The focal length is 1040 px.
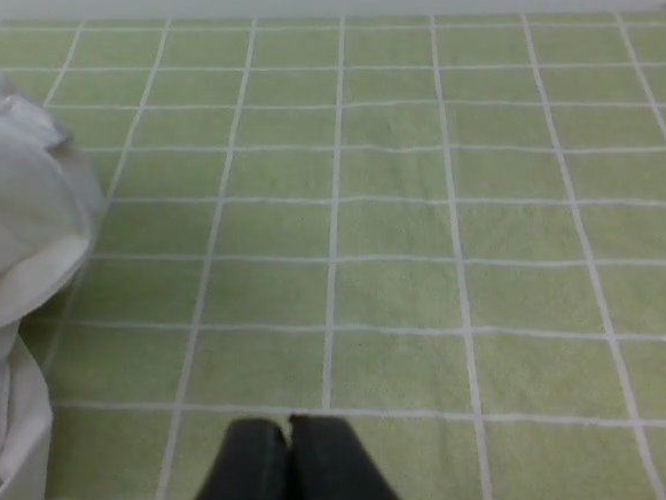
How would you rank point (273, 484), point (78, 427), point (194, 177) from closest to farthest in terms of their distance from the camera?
point (273, 484) < point (78, 427) < point (194, 177)

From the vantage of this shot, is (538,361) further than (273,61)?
No

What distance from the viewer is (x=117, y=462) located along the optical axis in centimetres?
32.7

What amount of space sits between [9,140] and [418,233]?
0.204 metres

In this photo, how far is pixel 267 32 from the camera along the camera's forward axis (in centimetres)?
57.6

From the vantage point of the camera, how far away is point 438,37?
1.860 ft

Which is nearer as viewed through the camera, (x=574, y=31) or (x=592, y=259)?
(x=592, y=259)

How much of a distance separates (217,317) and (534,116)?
200 mm

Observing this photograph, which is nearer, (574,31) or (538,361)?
(538,361)

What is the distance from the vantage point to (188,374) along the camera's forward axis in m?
0.359

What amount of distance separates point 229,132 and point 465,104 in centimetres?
11.5

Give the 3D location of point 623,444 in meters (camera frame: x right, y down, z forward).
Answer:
(0.090, 0.060, 0.334)

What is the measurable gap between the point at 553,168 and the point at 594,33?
0.137 m

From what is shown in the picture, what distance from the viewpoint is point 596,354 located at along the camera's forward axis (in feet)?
1.203

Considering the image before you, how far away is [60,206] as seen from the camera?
267mm

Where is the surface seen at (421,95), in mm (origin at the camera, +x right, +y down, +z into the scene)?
(43, -76, 516)

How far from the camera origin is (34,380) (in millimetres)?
297

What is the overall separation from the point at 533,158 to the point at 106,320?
0.670ft

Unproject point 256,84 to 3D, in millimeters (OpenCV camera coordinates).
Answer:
(-39, -85, 528)

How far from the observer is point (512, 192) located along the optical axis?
44.8 cm

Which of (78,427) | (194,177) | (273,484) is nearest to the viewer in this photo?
(273,484)

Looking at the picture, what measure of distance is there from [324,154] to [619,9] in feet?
0.714

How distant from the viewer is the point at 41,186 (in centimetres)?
26.1
